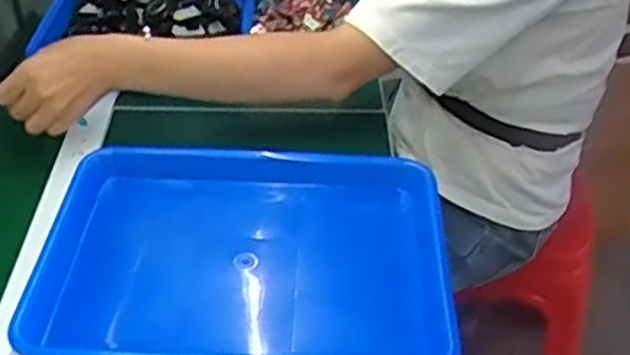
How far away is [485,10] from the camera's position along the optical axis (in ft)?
2.44

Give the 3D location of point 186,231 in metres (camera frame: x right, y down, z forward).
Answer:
(-0.120, 0.050, 0.685)

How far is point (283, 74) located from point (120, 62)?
6.49 inches

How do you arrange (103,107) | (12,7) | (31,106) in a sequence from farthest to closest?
(12,7) > (103,107) > (31,106)

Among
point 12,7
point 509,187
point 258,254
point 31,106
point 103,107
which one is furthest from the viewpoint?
point 12,7

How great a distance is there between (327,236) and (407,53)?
20.0 cm

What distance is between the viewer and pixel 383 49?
731 millimetres

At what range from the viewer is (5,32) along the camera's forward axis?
1.65m

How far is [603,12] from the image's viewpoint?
0.82 m

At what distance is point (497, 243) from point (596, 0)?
324 millimetres

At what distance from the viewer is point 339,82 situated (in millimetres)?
776

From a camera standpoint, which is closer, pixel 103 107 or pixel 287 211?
pixel 287 211

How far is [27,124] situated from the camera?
2.332 feet

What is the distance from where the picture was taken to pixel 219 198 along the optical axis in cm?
70.0

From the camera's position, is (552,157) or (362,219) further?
(552,157)

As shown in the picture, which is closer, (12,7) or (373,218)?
(373,218)

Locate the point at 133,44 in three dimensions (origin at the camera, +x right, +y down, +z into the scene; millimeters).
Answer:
(-174, -127, 707)

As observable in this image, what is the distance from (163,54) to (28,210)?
19.4 cm

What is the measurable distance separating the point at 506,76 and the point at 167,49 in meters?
0.39

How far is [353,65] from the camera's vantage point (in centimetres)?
75.4

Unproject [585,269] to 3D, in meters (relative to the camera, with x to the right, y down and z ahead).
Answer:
(0.405, 0.139, 1.132)

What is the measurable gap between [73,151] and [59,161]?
18mm

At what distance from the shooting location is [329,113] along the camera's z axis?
31.85 inches
